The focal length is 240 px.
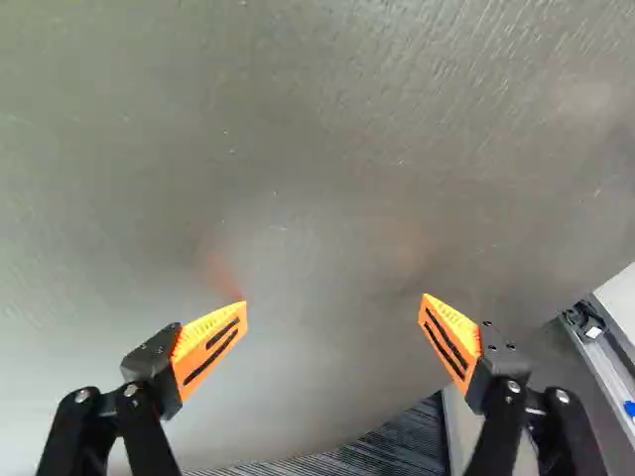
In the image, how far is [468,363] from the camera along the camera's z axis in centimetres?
12.2

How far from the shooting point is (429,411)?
3.218ft

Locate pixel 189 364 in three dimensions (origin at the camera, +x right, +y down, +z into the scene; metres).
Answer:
(-0.071, 0.060, 0.121)

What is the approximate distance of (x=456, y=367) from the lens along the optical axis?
0.134 metres

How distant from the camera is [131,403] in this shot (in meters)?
0.096

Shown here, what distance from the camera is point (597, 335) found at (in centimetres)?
50.0

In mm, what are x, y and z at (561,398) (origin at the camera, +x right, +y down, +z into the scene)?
(100, 64, 98)

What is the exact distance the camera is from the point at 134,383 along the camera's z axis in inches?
3.91

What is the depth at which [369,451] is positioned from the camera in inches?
33.90

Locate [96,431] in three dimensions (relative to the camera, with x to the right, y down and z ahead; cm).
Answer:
(-8.8, 7.1, 8.7)

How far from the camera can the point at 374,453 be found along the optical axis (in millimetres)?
861

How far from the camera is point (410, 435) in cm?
91.6
